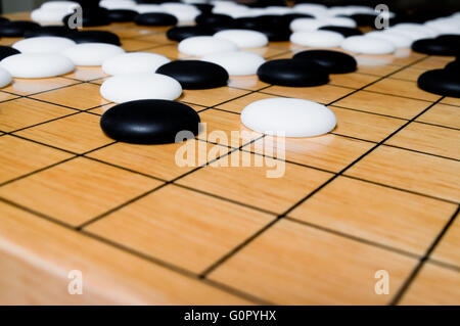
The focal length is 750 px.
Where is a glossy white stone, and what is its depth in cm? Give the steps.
Position in the image: (288, 118)
Edges: (241, 114), (336, 121)
Span in pixels = sqrt((336 - 241)^2 + (121 - 114)^2) = 95 px
Actual span: about 2.2 cm
Depth = focal length * actual span / span in pixels = 750 * 2.2 / 95 = 17.4 cm
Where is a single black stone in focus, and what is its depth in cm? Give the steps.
Position in the image: (149, 122)
Edges: (100, 124), (199, 120)
Span in pixels = sqrt((199 - 100)^2 + (124 - 120)^2) = 99 px
Actual span: about 2.2 cm
Depth = focal length * actual span / span in pixels = 750 * 2.2 / 99 = 16.7 cm
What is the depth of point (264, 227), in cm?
13.6
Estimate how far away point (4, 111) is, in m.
0.184
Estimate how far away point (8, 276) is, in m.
0.128
